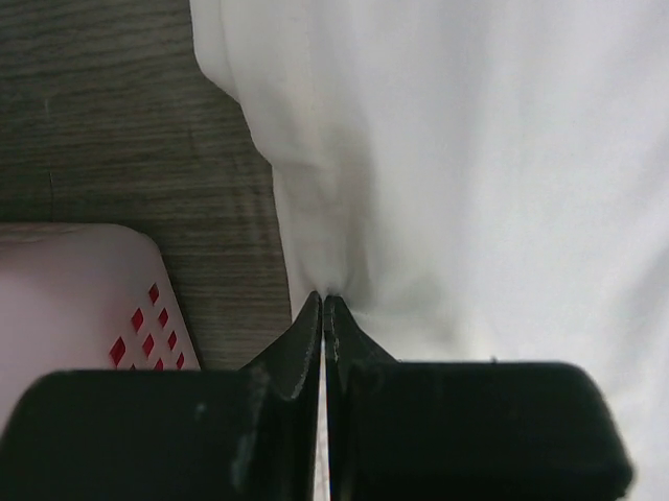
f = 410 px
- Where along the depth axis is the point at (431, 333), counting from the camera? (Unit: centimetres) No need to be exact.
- Estimated at 14cm.
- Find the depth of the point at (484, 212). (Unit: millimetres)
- Looks like 117mm.
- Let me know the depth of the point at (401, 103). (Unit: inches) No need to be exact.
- Roughly 4in.
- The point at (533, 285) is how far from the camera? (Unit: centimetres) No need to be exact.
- 13cm.
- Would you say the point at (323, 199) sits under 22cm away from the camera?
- yep
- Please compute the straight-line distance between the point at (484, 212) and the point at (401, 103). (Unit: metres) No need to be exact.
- Just about 0.04m.
